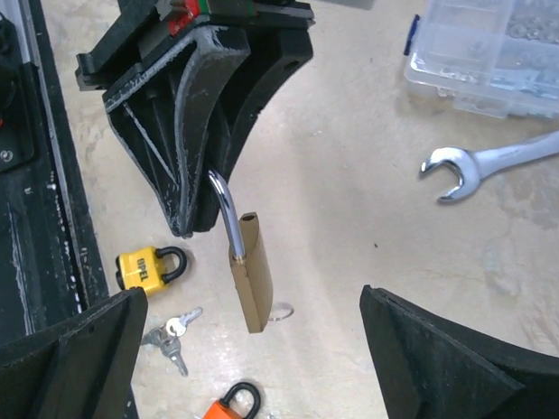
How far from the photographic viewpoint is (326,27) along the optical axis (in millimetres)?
409

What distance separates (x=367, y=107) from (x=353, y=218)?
0.111 metres

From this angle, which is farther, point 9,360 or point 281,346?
point 281,346

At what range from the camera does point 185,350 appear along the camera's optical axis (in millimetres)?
378

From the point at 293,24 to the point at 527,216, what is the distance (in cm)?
28.3

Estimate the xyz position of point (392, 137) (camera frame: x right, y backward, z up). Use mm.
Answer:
(106, -377, 68)

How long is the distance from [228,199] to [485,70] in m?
0.258

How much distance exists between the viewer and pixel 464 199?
0.356 meters

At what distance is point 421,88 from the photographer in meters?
0.380

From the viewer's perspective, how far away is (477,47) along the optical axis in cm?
33.8

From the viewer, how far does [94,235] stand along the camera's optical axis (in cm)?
41.8

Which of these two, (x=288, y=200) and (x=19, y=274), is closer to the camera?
(x=288, y=200)

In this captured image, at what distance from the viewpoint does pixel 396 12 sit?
39.8 cm

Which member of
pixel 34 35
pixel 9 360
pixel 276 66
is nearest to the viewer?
pixel 9 360

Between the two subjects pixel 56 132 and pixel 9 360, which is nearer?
pixel 9 360

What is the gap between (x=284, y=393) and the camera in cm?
35.5

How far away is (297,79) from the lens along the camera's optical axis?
0.405 metres

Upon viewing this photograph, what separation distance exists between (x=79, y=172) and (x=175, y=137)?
29.5 centimetres

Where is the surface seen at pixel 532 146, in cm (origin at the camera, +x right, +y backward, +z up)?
(21.8, -34.8, 5.4)

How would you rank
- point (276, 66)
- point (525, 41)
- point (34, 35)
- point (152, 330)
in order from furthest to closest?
point (34, 35) > point (152, 330) > point (525, 41) > point (276, 66)

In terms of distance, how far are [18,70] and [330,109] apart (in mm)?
386

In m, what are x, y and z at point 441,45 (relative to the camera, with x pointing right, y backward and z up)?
(0.138, -0.343, 0.141)

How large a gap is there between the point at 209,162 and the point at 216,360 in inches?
9.34
